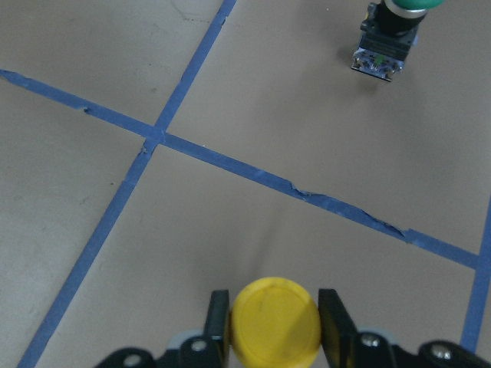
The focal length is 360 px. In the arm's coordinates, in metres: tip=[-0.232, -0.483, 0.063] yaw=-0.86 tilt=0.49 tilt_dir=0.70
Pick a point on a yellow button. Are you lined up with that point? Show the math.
Yellow button: pixel (275, 314)
Spot straight below the gripper: (273, 312)
Offset right in the picture ≈ 0.000 m
Offset up in the picture ≈ -0.001 m
Picture right, in the arm's axes = (cos(yaw), sin(yaw)) = (cos(-0.86), sin(-0.86)) = (0.652, -0.758)
Picture up, in the arm's axes = (-sin(yaw), cos(yaw)) = (0.758, 0.652)
Move = offset right × picture right + offset up × picture up = 0.000 × (0.652, -0.758) + (-0.001) × (0.758, 0.652) = (-0.001, -0.001) m
Target = tip + move = (-0.232, -0.483) + (-0.001, -0.001) = (-0.233, -0.484) m
Length of the move = √((-0.001)² + (-0.001)²) = 0.001 m
Lined up (within 0.02 m)? 0.001 < 0.02, so yes
